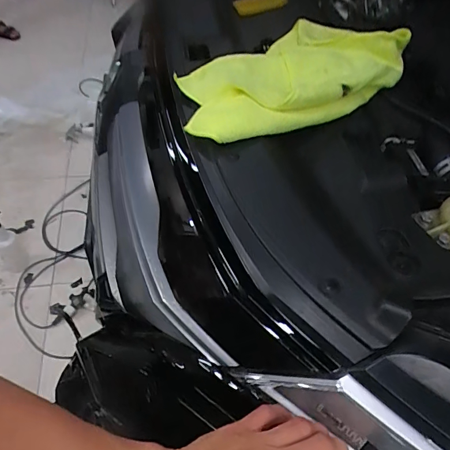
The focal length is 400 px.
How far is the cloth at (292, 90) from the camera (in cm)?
56.4
